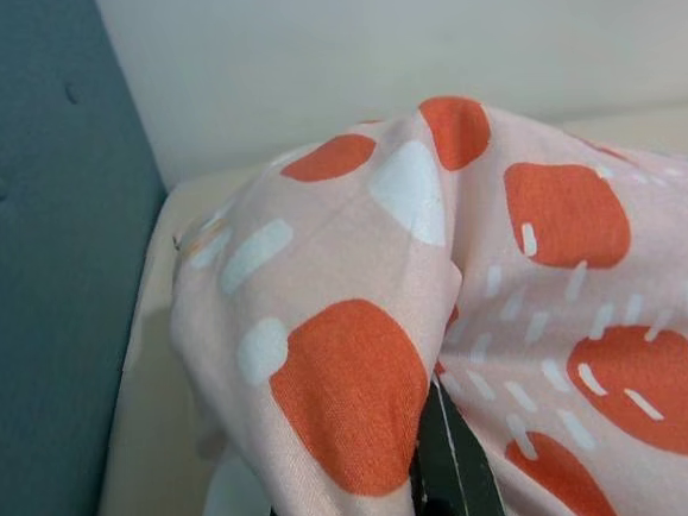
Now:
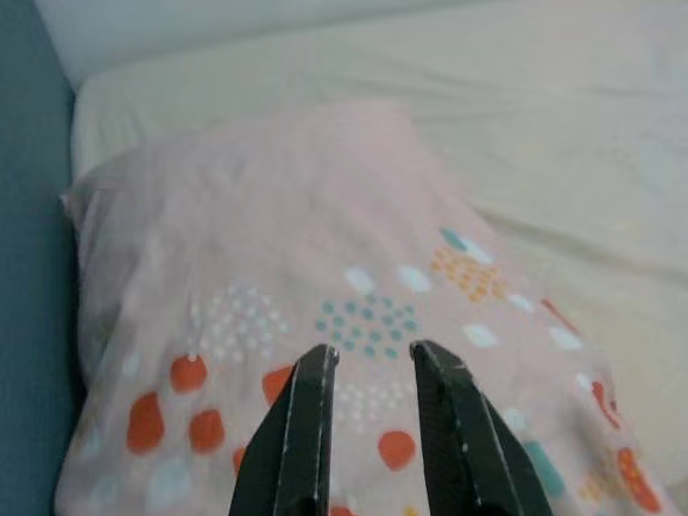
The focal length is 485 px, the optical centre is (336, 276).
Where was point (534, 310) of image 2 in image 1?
out of view
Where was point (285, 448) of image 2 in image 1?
on the gripper
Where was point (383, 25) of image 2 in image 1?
hidden
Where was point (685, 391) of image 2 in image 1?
out of view
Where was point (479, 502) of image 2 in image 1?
on the gripper
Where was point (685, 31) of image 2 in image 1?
out of view
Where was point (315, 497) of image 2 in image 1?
on the gripper
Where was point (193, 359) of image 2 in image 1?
out of view
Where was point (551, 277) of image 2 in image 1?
out of view
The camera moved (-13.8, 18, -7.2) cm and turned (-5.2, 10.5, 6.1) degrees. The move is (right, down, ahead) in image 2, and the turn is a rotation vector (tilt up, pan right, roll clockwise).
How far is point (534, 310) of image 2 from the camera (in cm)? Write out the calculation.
In image 1: out of view, so can't triangulate
Estimated depth ≈ 33.3 cm
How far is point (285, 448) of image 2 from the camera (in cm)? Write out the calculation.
In image 1: it moves with the camera, so can't triangulate
Estimated depth ≈ 7.5 cm
